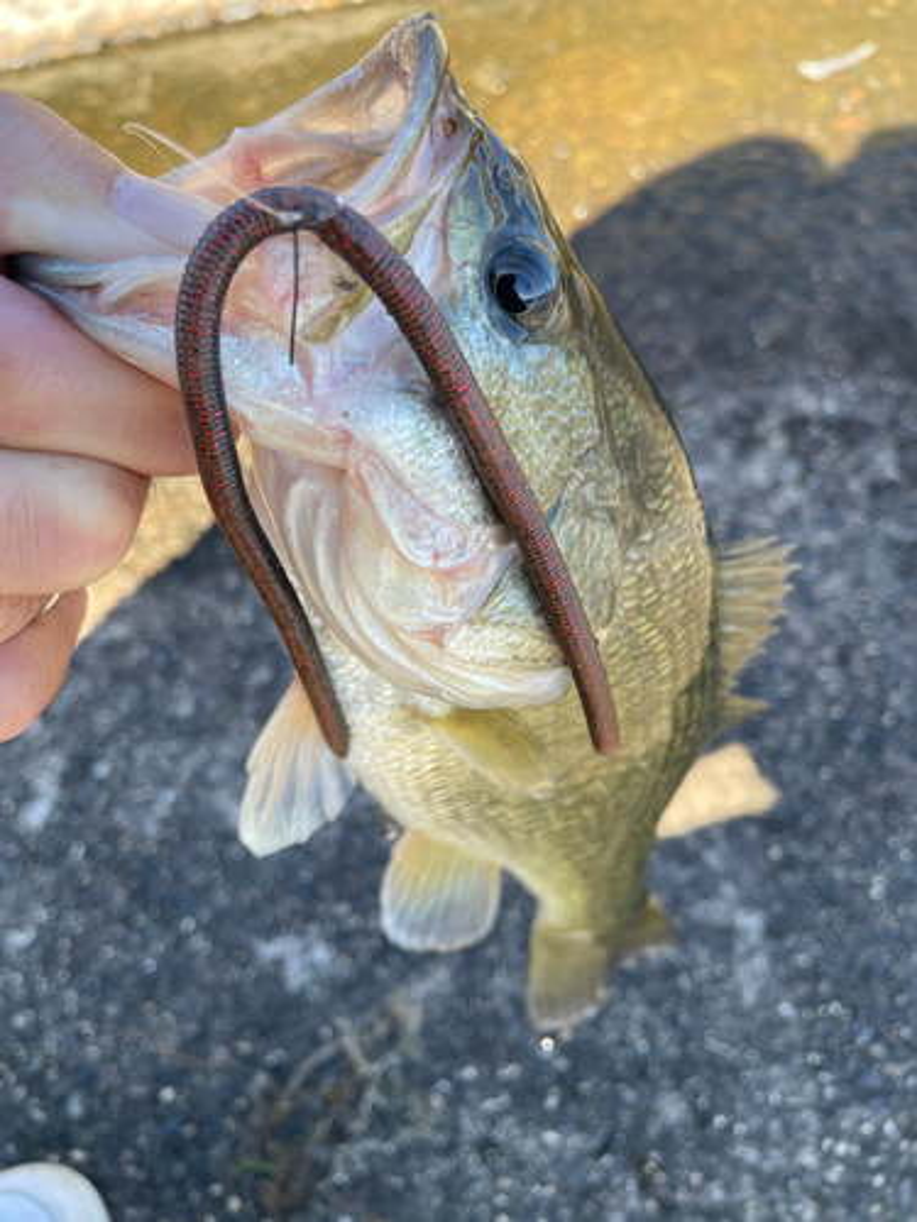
Give me the range from the camera to the curved worm lure at <441, 377>. -> ~0.176 m
